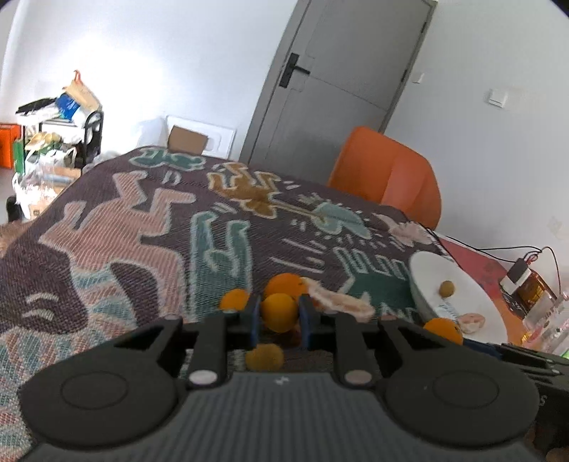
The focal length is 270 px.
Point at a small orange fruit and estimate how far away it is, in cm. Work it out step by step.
Position in the image: (279, 310)
Endpoints: (278, 293), (281, 332)
Apparent size = √((281 - 278)² + (332 - 293)²) = 39 px
True size ≈ 2.1 cm
Distance = focal length × true size / apparent size = 270 × 2.1 / 39 = 14.5 cm
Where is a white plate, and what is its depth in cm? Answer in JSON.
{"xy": [429, 268], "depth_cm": 36.4}
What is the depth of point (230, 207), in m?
0.351
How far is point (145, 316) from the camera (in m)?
0.178
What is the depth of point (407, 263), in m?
0.401
